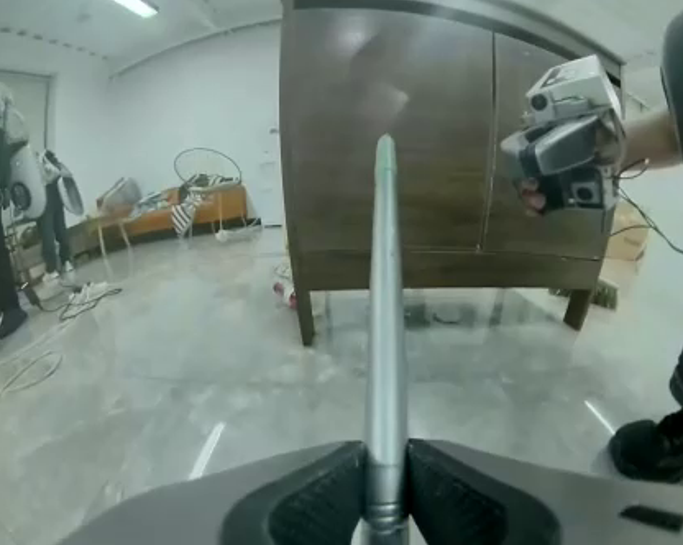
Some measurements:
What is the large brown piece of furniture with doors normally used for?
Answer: Storing things
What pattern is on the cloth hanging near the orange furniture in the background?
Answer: Black and white stripes
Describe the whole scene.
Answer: A gripper holds a long silver pole upright in front of a dark brown cabinet on legs, in a white-walled room with a shiny pale floor. On the right, a person's hand holds a grey and white device with wires, and a dark shoe is visible below. On the left are people standing in the background, cables on the floor, and a low orange piece of furniture with items on it.
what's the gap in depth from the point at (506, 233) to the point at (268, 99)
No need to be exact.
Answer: 96 inches
